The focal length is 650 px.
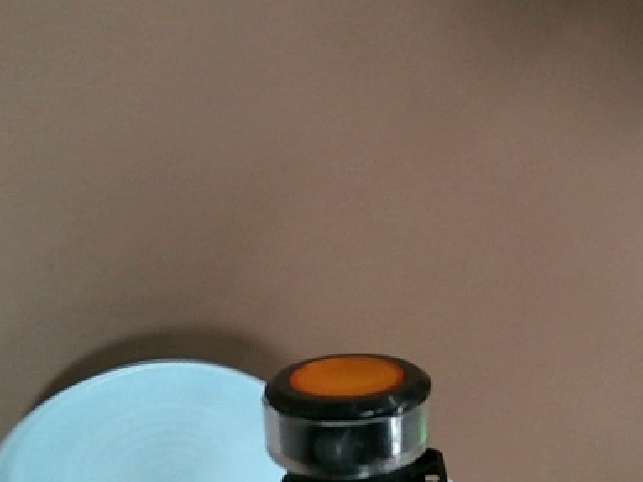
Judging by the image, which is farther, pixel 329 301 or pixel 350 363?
pixel 329 301

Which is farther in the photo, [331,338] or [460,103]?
[331,338]

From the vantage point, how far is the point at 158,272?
1.148ft

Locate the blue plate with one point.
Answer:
[125,472]

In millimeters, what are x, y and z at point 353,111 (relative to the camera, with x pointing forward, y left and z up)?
(343, -17, 66)

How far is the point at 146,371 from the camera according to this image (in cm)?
35.6

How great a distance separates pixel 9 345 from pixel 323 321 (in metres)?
0.162

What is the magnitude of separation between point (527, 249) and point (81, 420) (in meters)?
0.274

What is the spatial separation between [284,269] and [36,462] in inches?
6.76

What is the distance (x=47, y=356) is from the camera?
35.3 centimetres

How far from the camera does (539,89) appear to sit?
1.175ft

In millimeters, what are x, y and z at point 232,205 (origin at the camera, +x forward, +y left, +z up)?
(346, 45, 18)

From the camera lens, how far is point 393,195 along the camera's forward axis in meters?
0.362

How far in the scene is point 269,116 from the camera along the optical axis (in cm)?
33.5

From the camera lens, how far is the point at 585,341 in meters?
0.422

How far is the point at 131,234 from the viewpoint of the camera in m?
0.341

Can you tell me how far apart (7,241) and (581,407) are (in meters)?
0.372

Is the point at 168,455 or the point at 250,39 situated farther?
the point at 168,455
